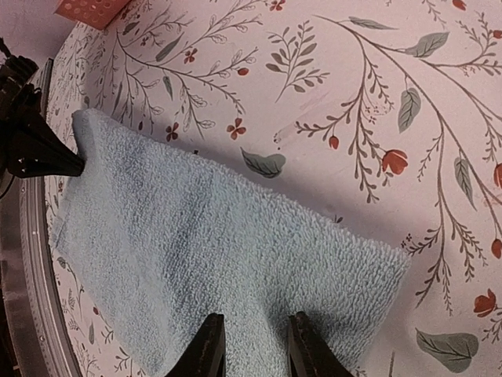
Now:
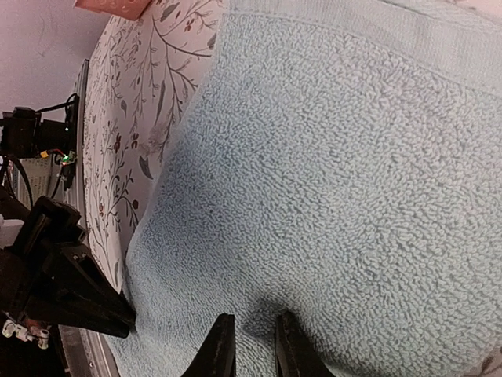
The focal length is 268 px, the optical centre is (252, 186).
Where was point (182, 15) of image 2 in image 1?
[140, 32]
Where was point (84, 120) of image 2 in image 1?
[46, 113]
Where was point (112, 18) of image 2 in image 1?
[79, 23]
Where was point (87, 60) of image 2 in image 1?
[51, 60]
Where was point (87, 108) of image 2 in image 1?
[50, 103]
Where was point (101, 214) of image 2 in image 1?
[60, 191]
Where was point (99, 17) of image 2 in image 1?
[66, 20]
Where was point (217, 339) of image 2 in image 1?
on the gripper
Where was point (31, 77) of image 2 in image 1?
out of view
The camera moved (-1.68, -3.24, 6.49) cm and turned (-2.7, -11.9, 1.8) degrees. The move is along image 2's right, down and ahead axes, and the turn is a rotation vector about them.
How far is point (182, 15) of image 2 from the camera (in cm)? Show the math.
Match in image 1: (140, 32)
Lens distortion: too large to triangulate
Depth by eye ≈ 18.0 cm
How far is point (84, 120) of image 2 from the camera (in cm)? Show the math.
Match in image 1: (46, 113)
Lens distortion: too large to triangulate
Depth by eye ≈ 37.1 cm
